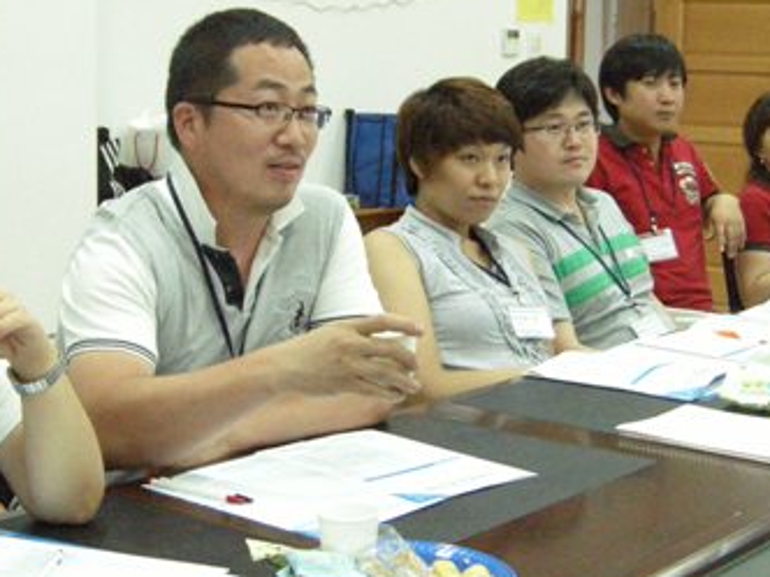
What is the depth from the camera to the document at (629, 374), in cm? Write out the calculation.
Opposite edges: (548, 360), (715, 387)
True size parallel to the image plane ~ 30.1 cm
Apparent size = sqrt((715 - 548)**2 + (387 - 360)**2) = 169 px
Focal length ~ 1500 px
Distance = focal length * true size / apparent size = 1500 * 30.1 / 169 = 267.2 cm
